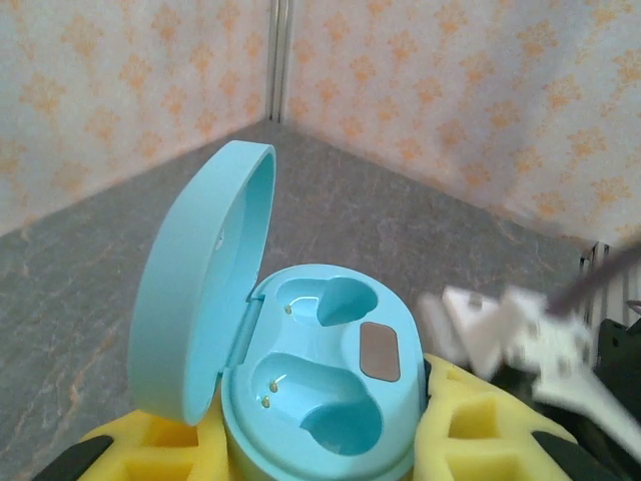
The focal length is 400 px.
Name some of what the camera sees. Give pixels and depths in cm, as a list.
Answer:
- charging case (323, 394): 7.8 cm

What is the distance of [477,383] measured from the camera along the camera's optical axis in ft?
0.25

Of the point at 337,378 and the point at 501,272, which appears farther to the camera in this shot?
the point at 501,272

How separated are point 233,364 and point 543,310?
0.09 m

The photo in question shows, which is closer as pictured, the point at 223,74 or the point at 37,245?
the point at 37,245

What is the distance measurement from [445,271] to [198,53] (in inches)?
22.28

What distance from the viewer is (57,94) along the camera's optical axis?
530mm

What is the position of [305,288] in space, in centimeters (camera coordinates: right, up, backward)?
(-0.2, -1.2, -10.0)

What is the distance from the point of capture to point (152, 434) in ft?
0.22

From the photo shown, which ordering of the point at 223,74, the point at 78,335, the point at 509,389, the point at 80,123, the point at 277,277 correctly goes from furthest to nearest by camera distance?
the point at 223,74 → the point at 80,123 → the point at 78,335 → the point at 509,389 → the point at 277,277

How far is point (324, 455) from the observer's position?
0.06 meters

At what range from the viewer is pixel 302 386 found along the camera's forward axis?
7.9 cm

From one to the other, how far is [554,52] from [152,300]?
752 millimetres

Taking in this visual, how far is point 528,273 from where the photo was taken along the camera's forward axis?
0.62 meters

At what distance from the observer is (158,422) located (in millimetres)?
69

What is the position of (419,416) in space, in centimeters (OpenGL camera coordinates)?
(1.9, -3.2, -7.1)

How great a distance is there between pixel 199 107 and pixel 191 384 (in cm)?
77.6

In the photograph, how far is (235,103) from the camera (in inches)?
33.07
